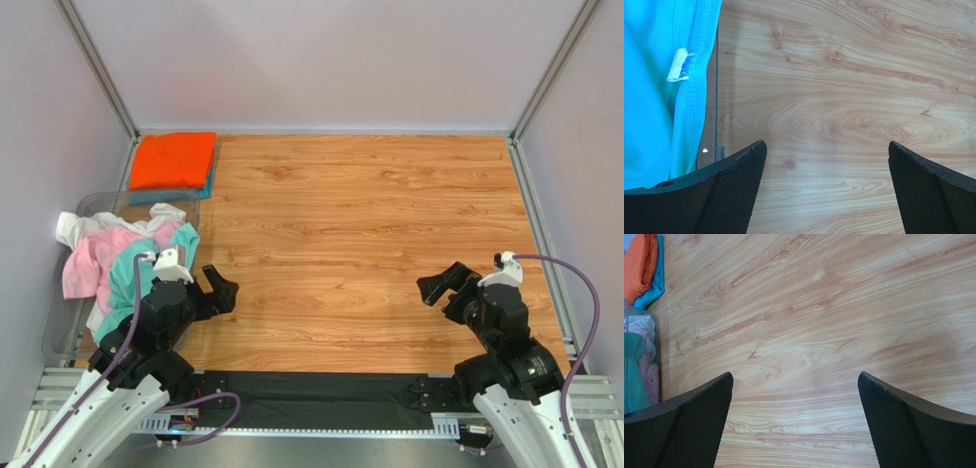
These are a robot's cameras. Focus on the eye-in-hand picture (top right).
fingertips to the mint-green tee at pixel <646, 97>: 190mm
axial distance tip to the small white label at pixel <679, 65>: 103mm
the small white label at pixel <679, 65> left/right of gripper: Left
